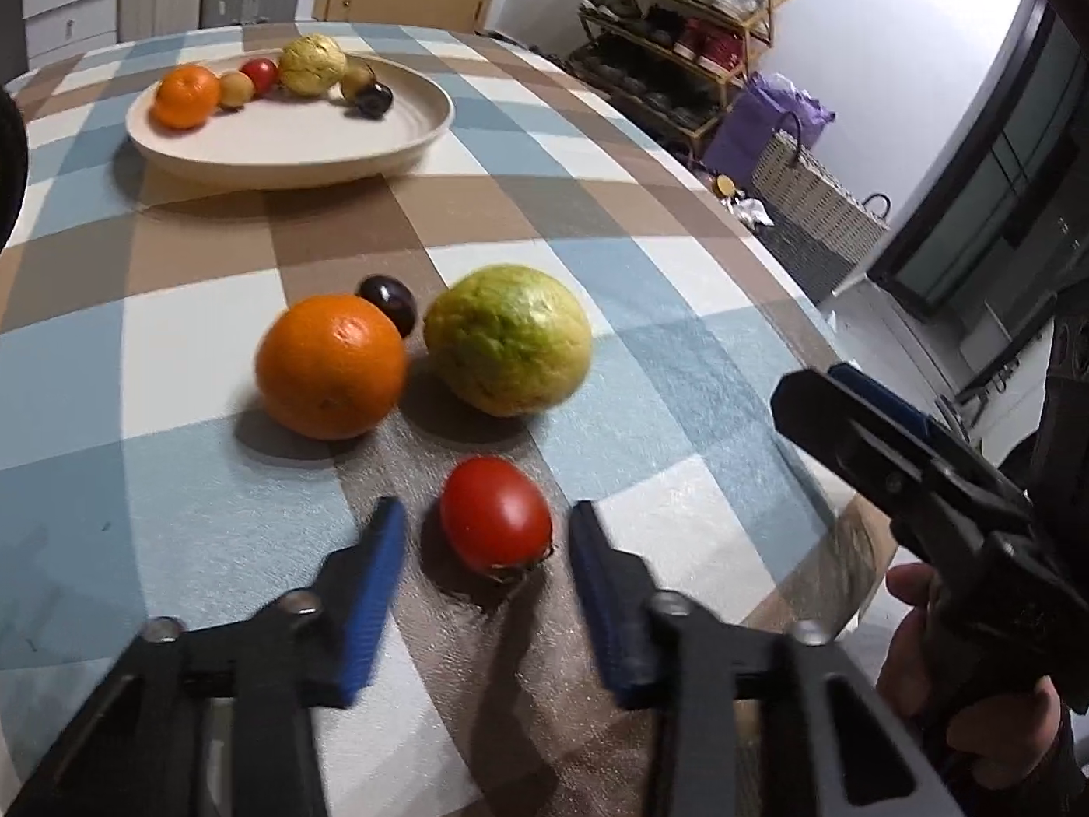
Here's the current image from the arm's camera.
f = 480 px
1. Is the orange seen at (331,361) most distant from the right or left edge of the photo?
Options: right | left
right
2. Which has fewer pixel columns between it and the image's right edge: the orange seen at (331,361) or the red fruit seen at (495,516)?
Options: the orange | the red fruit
the red fruit
